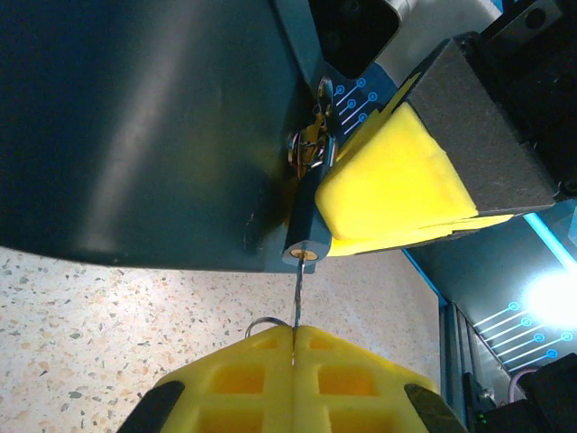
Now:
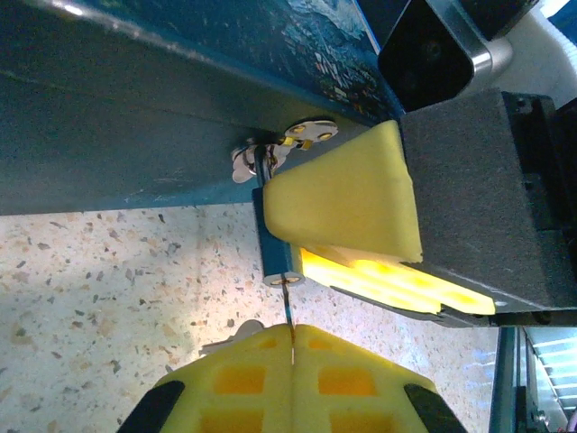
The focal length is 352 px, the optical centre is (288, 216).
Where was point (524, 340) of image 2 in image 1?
[464, 323]
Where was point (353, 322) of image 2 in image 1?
hidden
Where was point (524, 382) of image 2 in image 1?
[468, 369]
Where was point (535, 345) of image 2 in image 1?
[474, 324]
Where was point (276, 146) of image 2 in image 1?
moved
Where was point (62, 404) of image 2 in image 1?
out of view
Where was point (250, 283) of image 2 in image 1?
hidden
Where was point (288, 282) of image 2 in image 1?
on the gripper
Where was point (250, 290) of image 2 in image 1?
hidden
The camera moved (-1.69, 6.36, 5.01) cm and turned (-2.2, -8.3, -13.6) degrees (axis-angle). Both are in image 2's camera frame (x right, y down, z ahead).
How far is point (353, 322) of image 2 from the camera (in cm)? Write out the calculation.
Same point in image 1: hidden, so can't triangulate
Depth by eye ≈ 20.5 cm
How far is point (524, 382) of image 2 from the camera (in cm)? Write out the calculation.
Same point in image 1: (468, 369)
Lens distortion: small
With the camera's turn undone = (468, 369) rotated by (2.2, 8.3, 13.6) degrees = (489, 411)
Shift in x = 489 - 524 = -35 px
Pixels from centre = 489 - 288 = 201 px
Depth = (focal length * move right - pixels from centre * move ahead) / shift = (352 * (-1.69) - 201 * 5.01) / (-35) = (-594.88 - 1007.01) / (-35) = -1601.89 / (-35) = 45.8 cm
